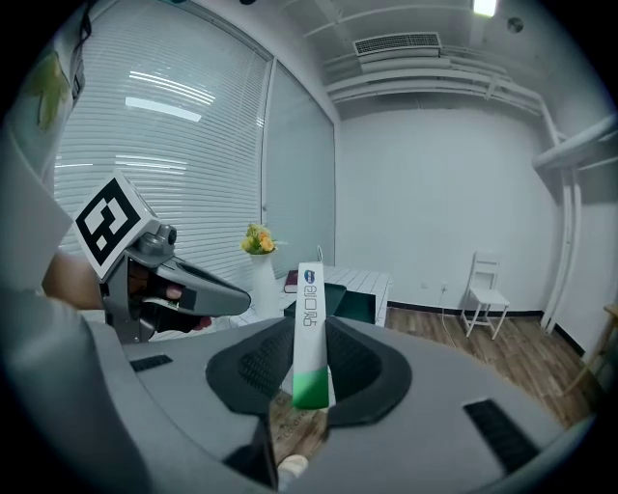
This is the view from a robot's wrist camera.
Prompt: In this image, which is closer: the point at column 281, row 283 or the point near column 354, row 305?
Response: The point near column 354, row 305 is the nearer one.

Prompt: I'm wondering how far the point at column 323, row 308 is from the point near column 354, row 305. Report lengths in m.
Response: That's roughly 0.521 m.

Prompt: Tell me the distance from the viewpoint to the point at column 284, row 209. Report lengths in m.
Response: Depth: 0.954 m.

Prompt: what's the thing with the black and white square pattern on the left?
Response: It's a fiducial marker mounted on another gripper-like device.

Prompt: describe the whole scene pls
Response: A gripper in the foreground holds a narrow white carton with a green end, and a second gripper-like device with a marker is on the left. Behind them are a white table with a dark green container and a white vase of yellow and orange flowers. The room has window blinds on the left, pale walls, pipes along the ceiling and a white chair near the back wall.

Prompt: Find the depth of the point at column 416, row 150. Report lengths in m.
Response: 1.312 m.

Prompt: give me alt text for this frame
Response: Fisheye view from a gripper holding a slim box in a room with blinds and a wood-look floor.

